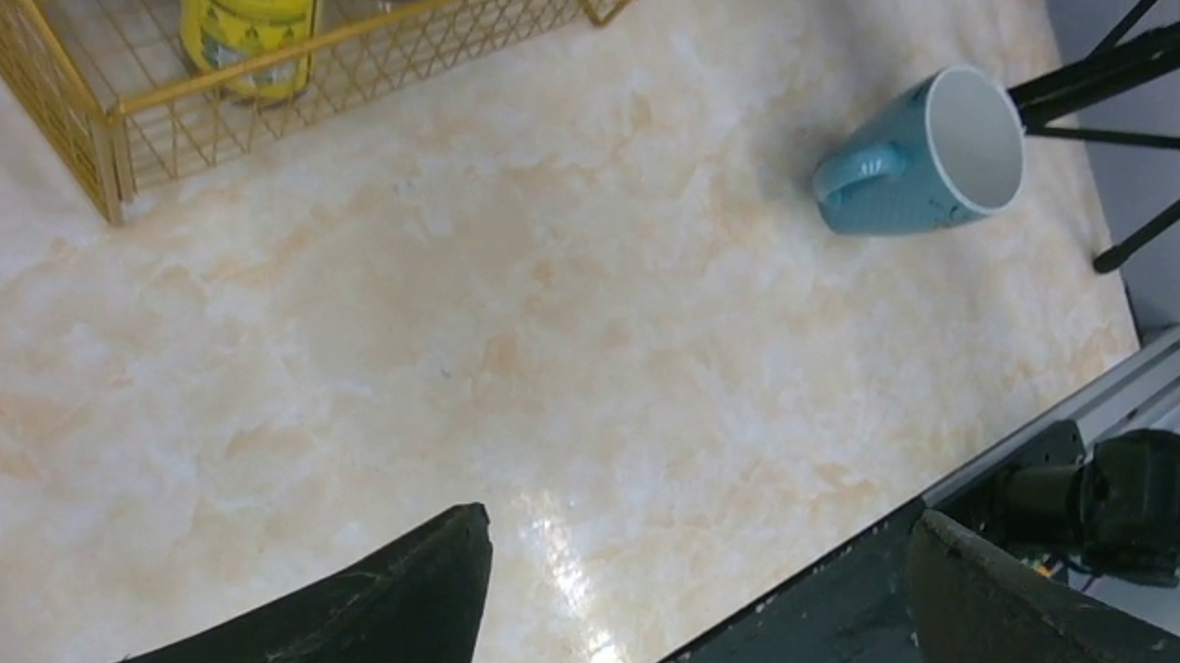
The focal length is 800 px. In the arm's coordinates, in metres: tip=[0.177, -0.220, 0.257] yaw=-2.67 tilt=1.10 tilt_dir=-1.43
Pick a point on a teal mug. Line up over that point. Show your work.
Teal mug: at (921, 176)
Spot straight below the gripper: (395, 531)
Error right in the picture ≈ 0.236 m
Error up in the picture ≈ 0.185 m
Picture right, in the arm's axes = (cos(yaw), sin(yaw)) = (cos(-2.67), sin(-2.67)) = (-0.891, -0.454)
Picture up, in the arm's axes = (-sin(yaw), cos(yaw)) = (0.454, -0.891)
Move = error right * picture right + error up * picture up = 0.236 * (-0.891, -0.454) + 0.185 * (0.454, -0.891) = (-0.126, -0.272) m
Goal = tip + move = (0.177, -0.220) + (-0.126, -0.272) = (0.051, -0.492) m
Length of the move = sqrt((-0.126)^2 + (-0.272)^2) = 0.300 m
Lined up to begin with (within 0.02 m)? 0.300 >= 0.02, so no
